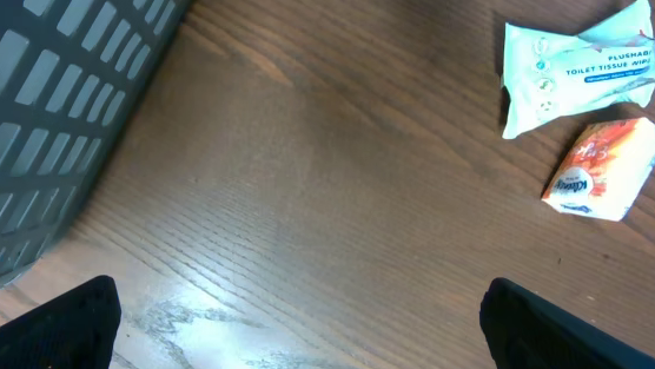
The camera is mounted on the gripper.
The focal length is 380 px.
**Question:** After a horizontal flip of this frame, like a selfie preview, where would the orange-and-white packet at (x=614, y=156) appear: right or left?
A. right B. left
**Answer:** B

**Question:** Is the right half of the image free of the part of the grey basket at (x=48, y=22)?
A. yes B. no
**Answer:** A

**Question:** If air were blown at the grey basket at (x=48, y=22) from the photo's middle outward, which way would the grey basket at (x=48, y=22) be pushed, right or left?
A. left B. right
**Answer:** A

